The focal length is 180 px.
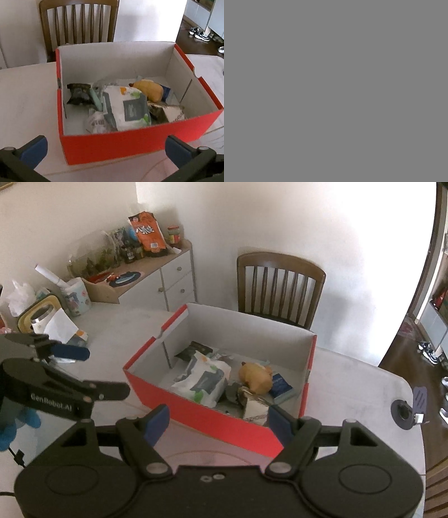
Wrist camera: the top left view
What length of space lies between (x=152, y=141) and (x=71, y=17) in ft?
3.037

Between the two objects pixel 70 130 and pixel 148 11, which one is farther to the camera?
pixel 148 11

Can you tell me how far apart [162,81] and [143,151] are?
0.695 feet

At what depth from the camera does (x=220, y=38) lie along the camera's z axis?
2.137m

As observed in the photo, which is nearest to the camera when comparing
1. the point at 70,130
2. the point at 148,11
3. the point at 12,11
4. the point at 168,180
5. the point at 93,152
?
the point at 168,180

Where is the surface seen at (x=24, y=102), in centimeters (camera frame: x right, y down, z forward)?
(-20.0, 2.5, 38.5)

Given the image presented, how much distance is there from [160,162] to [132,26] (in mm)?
989

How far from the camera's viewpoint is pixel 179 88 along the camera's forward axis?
0.415m

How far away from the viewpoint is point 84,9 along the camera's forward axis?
39.01 inches

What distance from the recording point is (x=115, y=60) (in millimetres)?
410

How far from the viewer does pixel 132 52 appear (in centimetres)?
40.5

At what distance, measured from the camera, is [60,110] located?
25.5cm

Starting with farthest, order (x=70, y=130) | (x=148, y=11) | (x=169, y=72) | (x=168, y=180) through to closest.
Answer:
(x=148, y=11)
(x=169, y=72)
(x=70, y=130)
(x=168, y=180)

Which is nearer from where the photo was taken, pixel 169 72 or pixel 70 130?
pixel 70 130

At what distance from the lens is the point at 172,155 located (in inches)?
4.83

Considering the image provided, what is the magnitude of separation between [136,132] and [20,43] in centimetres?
106.7

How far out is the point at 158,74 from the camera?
0.467 m

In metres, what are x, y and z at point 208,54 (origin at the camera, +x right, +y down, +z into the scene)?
(1.189, -0.455, 2.008)

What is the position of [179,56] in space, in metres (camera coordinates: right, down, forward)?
(0.156, -0.079, 0.402)

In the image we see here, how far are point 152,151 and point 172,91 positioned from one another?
172 mm

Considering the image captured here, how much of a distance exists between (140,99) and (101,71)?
0.146 metres

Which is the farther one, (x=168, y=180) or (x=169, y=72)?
(x=169, y=72)

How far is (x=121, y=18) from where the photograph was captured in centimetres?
109.1
